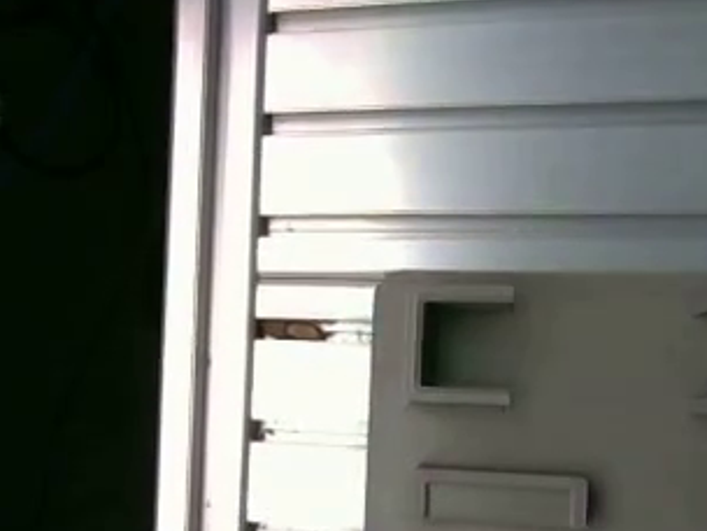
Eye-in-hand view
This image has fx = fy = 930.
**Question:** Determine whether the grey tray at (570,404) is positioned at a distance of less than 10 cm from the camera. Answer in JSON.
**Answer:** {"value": false}

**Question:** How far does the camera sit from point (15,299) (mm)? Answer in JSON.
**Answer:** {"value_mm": 1216}

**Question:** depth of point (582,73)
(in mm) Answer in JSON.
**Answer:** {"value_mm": 360}

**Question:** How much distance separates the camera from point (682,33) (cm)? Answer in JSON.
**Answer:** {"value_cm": 35.8}

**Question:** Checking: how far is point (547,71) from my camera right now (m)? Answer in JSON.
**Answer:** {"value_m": 0.361}

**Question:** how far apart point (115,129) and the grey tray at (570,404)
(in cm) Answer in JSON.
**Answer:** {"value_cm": 100.3}

